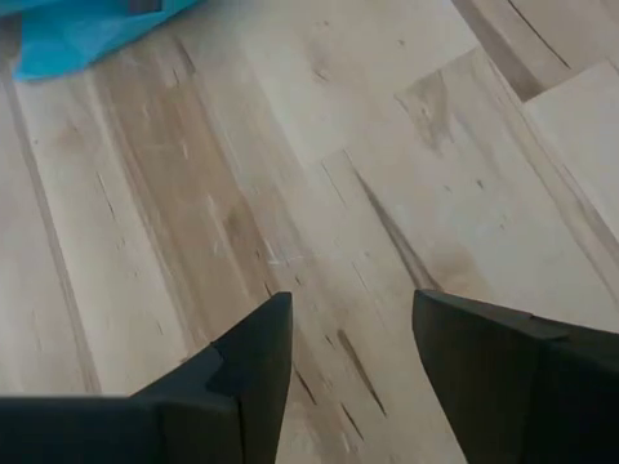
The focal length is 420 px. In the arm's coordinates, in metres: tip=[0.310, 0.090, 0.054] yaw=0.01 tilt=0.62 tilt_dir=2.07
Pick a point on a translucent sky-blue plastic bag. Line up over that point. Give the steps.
Translucent sky-blue plastic bag: pixel (74, 30)
Going straight down, the gripper lands at: (387, 306)
Error right in the picture ≈ -0.169 m
Error up in the picture ≈ 0.154 m
Picture right, in the arm's axes = (cos(yaw), sin(yaw)) = (cos(0.01), sin(0.01)) = (1.000, 0.010)
Picture up, in the arm's axes = (-sin(yaw), cos(yaw)) = (-0.010, 1.000)
Move = error right * picture right + error up * picture up = -0.169 * (1.000, 0.010) + 0.154 * (-0.010, 1.000) = (-0.171, 0.152) m
New position = tip + move = (0.310, 0.090) + (-0.171, 0.152) = (0.139, 0.242) m
Distance to move = sqrt((-0.171)^2 + 0.152^2) = 0.229 m
Already lined up (within 0.02 m)? 0.229 >= 0.02, so no
